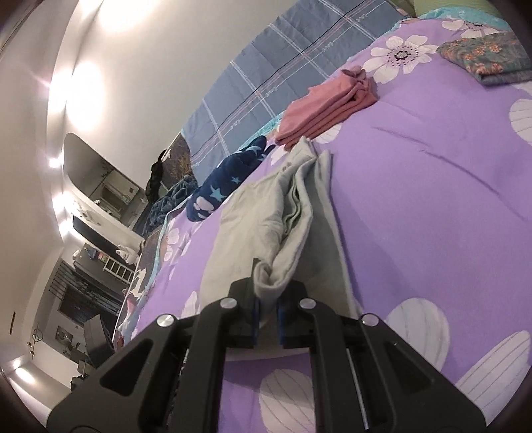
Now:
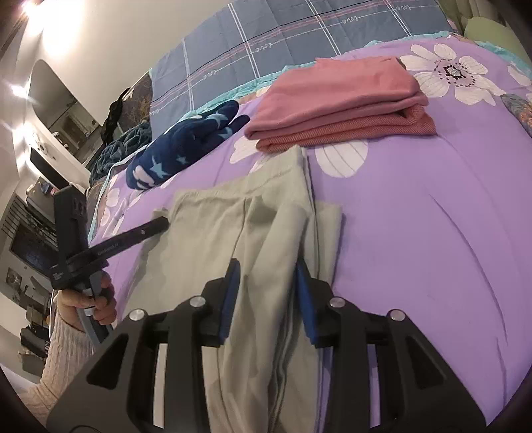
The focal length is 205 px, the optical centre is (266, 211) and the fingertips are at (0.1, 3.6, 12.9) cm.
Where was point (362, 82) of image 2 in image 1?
[333, 91]
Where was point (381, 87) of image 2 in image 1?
[341, 89]
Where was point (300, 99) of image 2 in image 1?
[301, 115]
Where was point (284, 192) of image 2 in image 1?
[301, 155]
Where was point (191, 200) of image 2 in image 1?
[251, 187]
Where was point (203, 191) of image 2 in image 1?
[258, 180]
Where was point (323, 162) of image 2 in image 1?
[319, 140]
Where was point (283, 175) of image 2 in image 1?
[300, 151]
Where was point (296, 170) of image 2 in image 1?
[305, 145]
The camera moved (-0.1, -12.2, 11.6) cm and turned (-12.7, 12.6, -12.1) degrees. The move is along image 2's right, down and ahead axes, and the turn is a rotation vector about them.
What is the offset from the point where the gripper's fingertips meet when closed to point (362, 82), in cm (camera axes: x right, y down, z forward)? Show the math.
Same point in image 1: (333, 91)
Lens distortion: too large to triangulate
Estimated depth: about 17.4 cm
Right of the camera: about 10.6 cm
Down from the camera: about -14.2 cm
Offset = (right, down, depth) - fingertips = (10.6, -14.2, 17.4) - (0.1, 3.6, 12.9) = (10.5, -17.8, 4.5) cm
Between the fingers? no
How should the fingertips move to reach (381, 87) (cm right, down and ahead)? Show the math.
Same point in image 1: (341, 89)
Lens distortion: large, but it has little effect on this depth
Corrected for the turn = (341, 89) rotated by (12.7, -12.6, 12.1) degrees = (331, 47)
Shift in x = 331 - 381 = -50 px
Pixels from centre = 331 - 266 = 65 px
Depth = (focal length * move right - pixels from centre * move ahead) / shift = (205 * (-0.1) - 65 * 11.6) / (-50) = (-20.5 - 754) / (-50) = -774.5 / (-50) = 15.5 cm
Right of the camera: about 11.8 cm
Down from the camera: about -12.7 cm
Offset = (right, down, depth) - fingertips = (11.8, -12.7, 15.5) - (0.1, 3.6, 12.9) = (11.7, -16.3, 2.6) cm
Between the fingers? no
